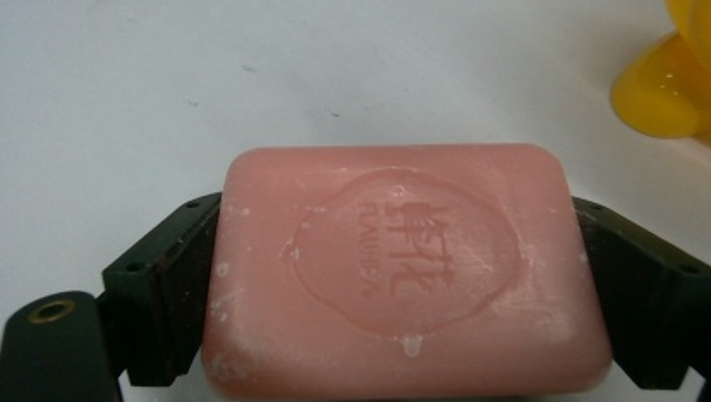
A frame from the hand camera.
The range from the camera to the pink rectangular soap bar at [406, 270] is 7 cm.
From where the picture was taken, the spot at pixel [364, 203] is about 7 cm away.
The depth of the spot at pixel [122, 275] is 6 cm.
Seen from the camera, the spot at pixel [36, 81] lies at a depth of 13 cm.
The Euclidean distance from the spot at pixel [42, 207] to the pink rectangular soap bar at [406, 270] measures 11 cm.
From the viewpoint of this photo, the spot at pixel [665, 47] is 11 cm away.
Seen from the camera, the spot at pixel [60, 115] lies at a depth of 12 cm.
The straight-line distance between the spot at pixel [122, 275] and the spot at pixel [665, 47] is 15 cm.
